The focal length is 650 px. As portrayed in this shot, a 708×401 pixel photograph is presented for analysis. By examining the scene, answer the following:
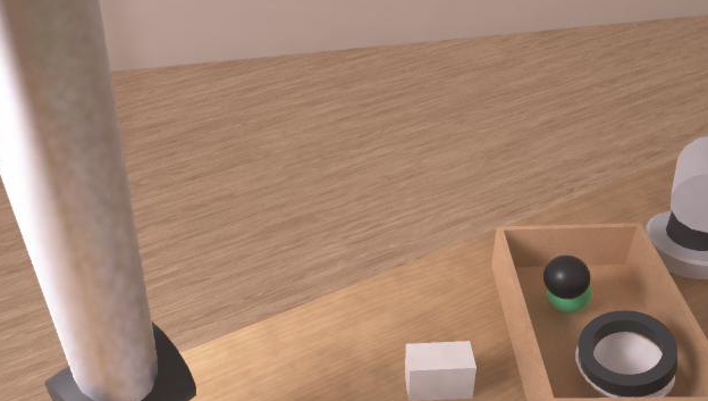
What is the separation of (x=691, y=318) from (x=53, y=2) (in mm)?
772

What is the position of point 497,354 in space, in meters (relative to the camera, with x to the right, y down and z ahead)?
(0.185, 0.200, 0.847)

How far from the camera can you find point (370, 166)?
8.711ft

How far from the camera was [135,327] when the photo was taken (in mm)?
472

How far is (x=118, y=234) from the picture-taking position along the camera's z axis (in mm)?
399

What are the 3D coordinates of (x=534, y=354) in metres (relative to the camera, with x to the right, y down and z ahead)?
(0.207, 0.177, 0.751)

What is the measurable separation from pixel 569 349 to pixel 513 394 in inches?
4.22

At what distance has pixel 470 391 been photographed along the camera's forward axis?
2.577 ft

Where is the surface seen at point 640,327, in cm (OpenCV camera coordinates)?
(34.3, 15.3, 79.3)

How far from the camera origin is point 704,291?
93.0cm

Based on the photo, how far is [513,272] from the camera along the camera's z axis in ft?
2.828

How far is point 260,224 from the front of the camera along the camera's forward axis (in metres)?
2.372

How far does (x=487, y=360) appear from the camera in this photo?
0.840 m

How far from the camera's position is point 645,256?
90.5 cm
